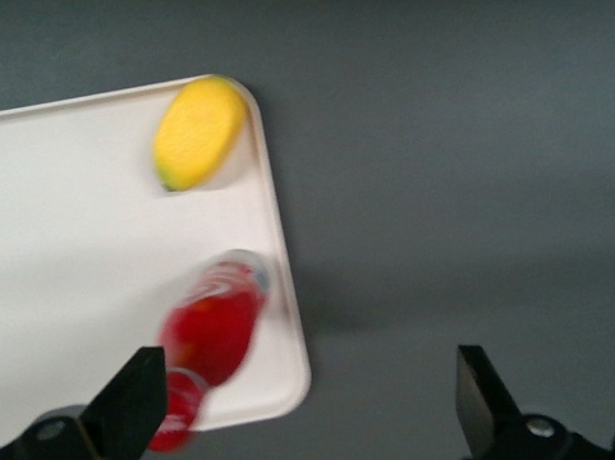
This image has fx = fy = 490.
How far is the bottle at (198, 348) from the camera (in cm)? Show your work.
Physical span ≈ 4.6 cm
Edges: (163, 324), (233, 372)
Apparent span = √((233 - 163)² + (372 - 324)²) = 85 px
Depth = focal length · physical span / apparent span = 490 · 4.6 / 85 = 26.5 cm
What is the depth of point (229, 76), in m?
0.377
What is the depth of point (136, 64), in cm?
37.4
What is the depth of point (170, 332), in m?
0.258
